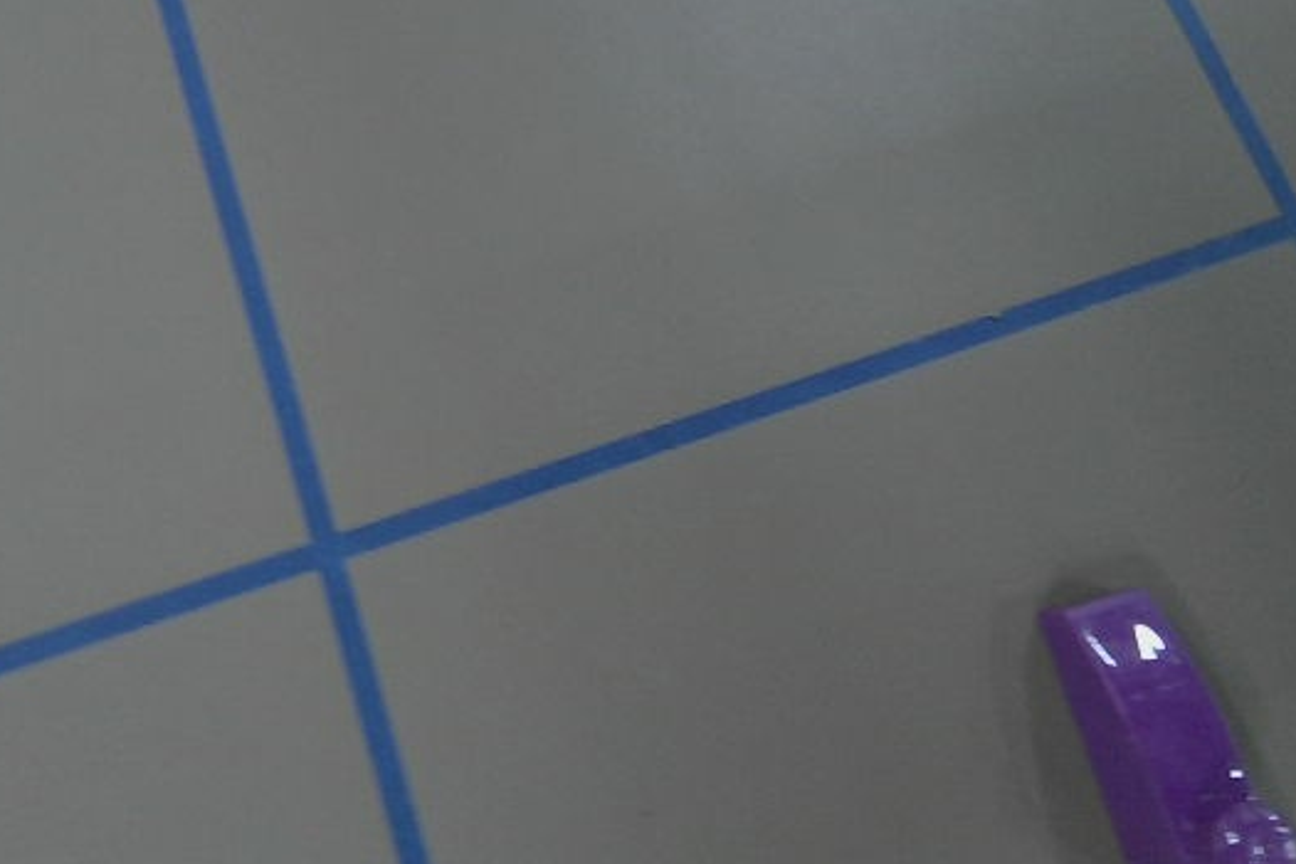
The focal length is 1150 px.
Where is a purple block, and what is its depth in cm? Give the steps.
Location: (1196, 833)
Edges: (1097, 773), (1224, 727)
Span in the image = √((1224 − 1097)² + (773 − 727)²) = 135 px
Real span ≈ 4.4 cm
Depth = focal length × real span / span in the image = 1150 × 4.4 / 135 = 37.5 cm
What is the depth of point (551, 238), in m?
0.449
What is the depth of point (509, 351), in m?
0.436
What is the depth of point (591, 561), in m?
0.416
